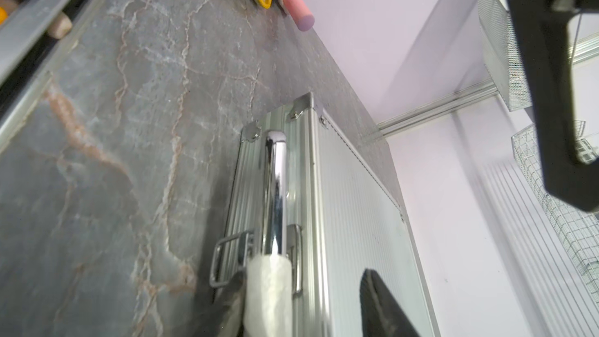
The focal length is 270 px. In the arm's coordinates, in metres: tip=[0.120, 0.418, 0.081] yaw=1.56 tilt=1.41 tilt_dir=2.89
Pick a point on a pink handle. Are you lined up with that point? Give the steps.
Pink handle: at (297, 8)
Where the gripper would land if lowered vertically: (177, 321)
Gap right in the picture ≈ 0.021 m
Gap up in the picture ≈ 0.336 m
Picture right, in the arm's axes = (cos(yaw), sin(yaw)) = (cos(1.56), sin(1.56)) = (0.011, 1.000)
Picture up, in the arm's axes = (-sin(yaw), cos(yaw)) = (-1.000, 0.011)
Move = gap right * picture right + gap up * picture up = 0.021 * (0.011, 1.000) + 0.336 * (-1.000, 0.011) = (-0.336, 0.025) m
Goal = tip + move = (0.120, 0.418) + (-0.336, 0.025) = (-0.216, 0.443) m
Length of the move = sqrt((-0.336)^2 + 0.025^2) = 0.337 m
Lined up (within 0.02 m)? 0.337 >= 0.02, so no
